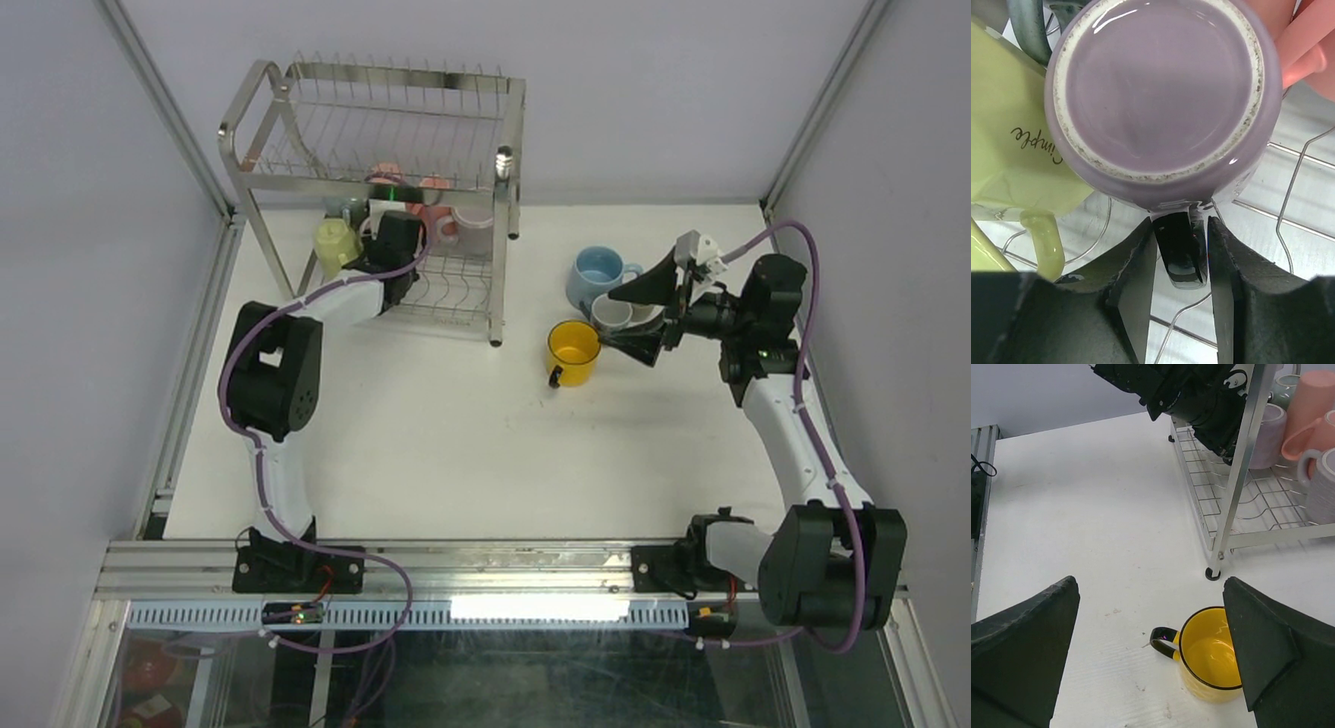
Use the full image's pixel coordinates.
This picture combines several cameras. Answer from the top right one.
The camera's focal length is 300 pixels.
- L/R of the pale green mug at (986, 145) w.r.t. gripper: left
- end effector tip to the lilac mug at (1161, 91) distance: 7.4 cm
